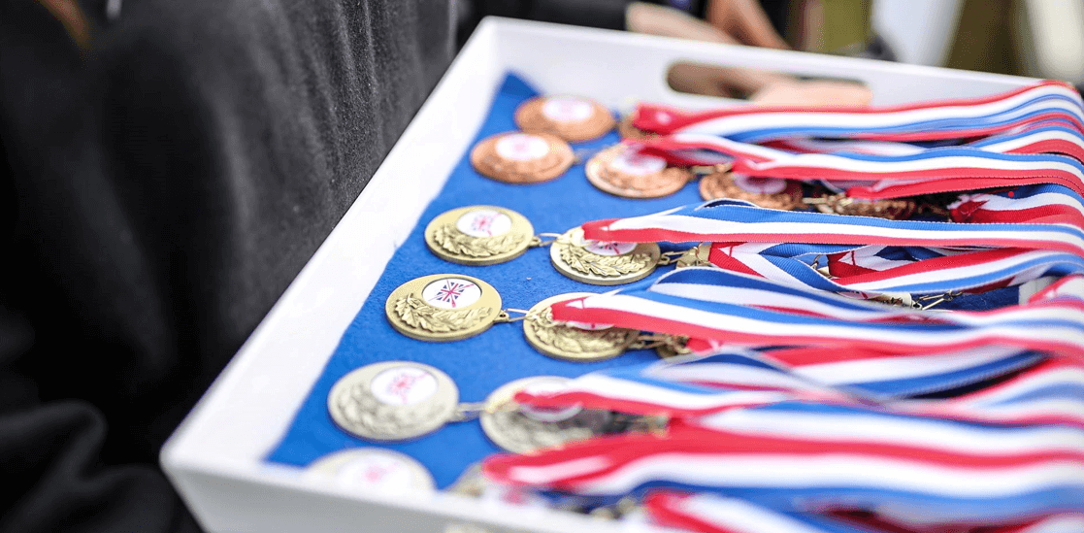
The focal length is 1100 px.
The real-world length of the gold medal at pixel (536, 420) comes to approximately 5.0 cm.
